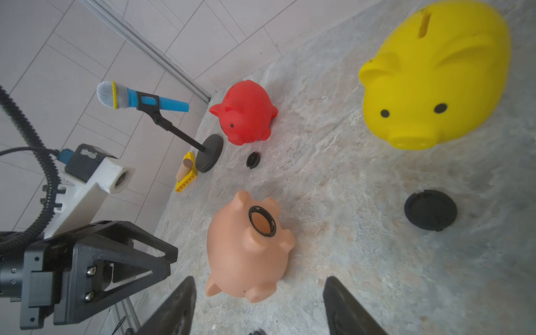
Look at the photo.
If both sat the same distance from one lamp, which of the round black cap at (430, 210) or the red piggy bank would cast the smaller shadow?
the round black cap
Would the round black cap at (430, 210) need a longer hook than the red piggy bank to pull it in to the camera?
no
Someone told to hand over the left one of the round black cap at (430, 210) and the red piggy bank, as seen in this photo, gives the round black cap at (430, 210). Was that wrong?
yes
Seen from the camera, which direction should I sweep my arm to get from the red piggy bank over to the round black cap at (430, 210): left or right?
right
If y grows downward from the top of the photo, does the round black cap at (430, 210) have a bigger y than the red piggy bank?
yes
If the round black cap at (430, 210) rested centered on top of the red piggy bank, would it hide the red piggy bank from a camera looking straight down?
no
